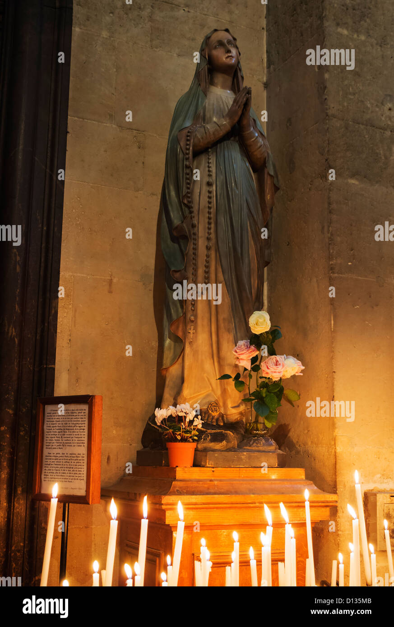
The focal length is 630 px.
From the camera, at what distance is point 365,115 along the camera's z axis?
4.14 m

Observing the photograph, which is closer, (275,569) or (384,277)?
(275,569)

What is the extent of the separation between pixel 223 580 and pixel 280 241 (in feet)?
7.67

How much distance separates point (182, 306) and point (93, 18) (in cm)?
223

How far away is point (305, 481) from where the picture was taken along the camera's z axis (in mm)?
3307

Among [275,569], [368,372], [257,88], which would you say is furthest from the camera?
[257,88]

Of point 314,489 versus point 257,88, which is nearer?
point 314,489

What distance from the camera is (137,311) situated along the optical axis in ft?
13.6

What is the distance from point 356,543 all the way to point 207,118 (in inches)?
109

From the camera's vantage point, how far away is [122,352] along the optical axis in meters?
4.04

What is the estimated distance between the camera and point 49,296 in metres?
3.88

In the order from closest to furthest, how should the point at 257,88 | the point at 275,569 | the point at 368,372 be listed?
the point at 275,569
the point at 368,372
the point at 257,88

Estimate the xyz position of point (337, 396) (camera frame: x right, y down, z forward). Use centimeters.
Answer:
(82, 49, 370)

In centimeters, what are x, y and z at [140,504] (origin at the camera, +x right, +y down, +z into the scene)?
(-28, 95, 315)

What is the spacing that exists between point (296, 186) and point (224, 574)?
2.52 meters

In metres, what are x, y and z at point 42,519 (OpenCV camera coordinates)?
(-0.88, 1.17, 3.59)

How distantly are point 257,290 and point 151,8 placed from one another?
232cm

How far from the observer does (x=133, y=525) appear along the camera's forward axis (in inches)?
133

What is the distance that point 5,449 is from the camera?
3625 millimetres

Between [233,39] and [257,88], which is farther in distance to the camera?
[257,88]

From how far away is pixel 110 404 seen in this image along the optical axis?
12.9 ft

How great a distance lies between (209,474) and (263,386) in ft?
2.00

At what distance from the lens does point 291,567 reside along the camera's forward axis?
161cm
